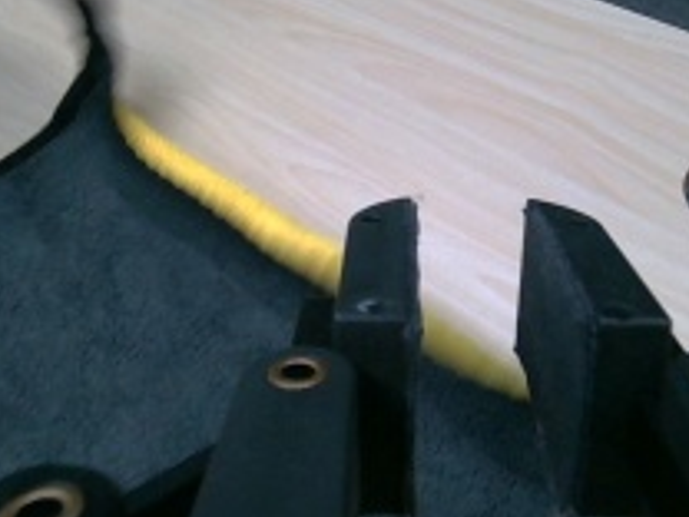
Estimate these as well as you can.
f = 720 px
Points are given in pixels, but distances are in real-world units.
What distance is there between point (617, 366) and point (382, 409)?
Around 1.0 in, point to point.
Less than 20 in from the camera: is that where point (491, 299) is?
Yes.
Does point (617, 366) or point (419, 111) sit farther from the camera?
Point (419, 111) sits farther back.
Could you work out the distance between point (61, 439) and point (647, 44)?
It's about 11.8 in.
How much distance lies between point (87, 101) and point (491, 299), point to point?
They're about 8.7 in apart.
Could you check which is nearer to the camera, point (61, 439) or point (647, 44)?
That's point (61, 439).
